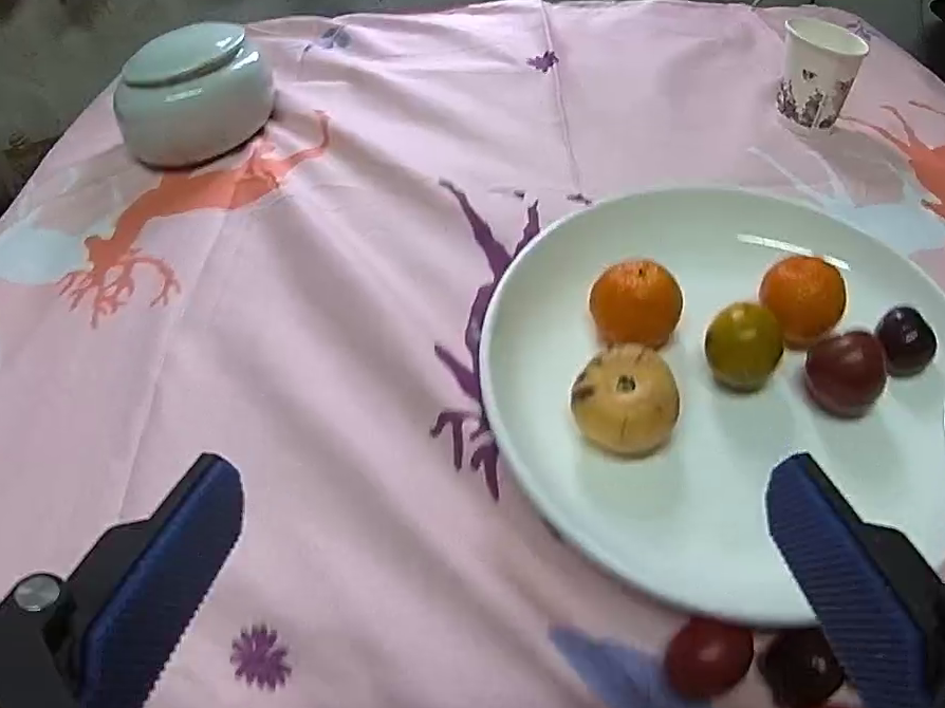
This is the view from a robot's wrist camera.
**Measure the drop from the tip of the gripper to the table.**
I'd estimate 13.0 cm.

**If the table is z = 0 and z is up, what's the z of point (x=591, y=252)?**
It's 1.7 cm up.

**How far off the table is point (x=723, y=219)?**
Its height is 1.7 cm.

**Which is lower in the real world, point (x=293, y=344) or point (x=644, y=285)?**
Point (x=293, y=344) is lower.

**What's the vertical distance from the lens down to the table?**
It's 24.4 cm up.

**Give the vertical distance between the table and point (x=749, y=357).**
It's 2.7 cm up.

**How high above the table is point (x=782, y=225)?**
It's 1.7 cm up.

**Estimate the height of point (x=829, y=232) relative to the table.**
It's 2.1 cm up.

